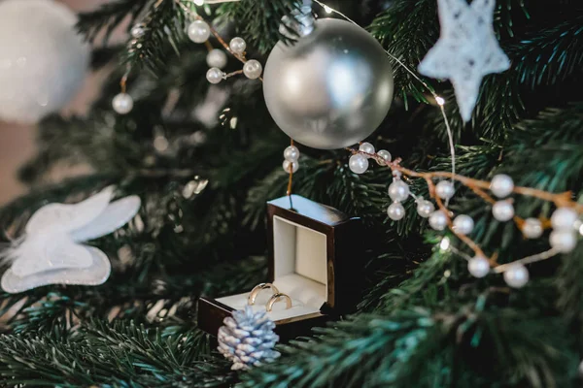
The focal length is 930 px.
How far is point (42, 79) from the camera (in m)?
0.70
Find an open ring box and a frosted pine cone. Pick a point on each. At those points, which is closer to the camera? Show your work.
Open ring box: at (301, 269), depth ≈ 59.0 cm
Frosted pine cone: at (248, 339), depth ≈ 49.6 cm
Depths: 49.6 < 59.0
Answer: frosted pine cone
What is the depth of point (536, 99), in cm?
56.5
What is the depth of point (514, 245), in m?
0.47
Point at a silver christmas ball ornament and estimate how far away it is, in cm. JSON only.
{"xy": [328, 85], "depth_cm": 49.0}
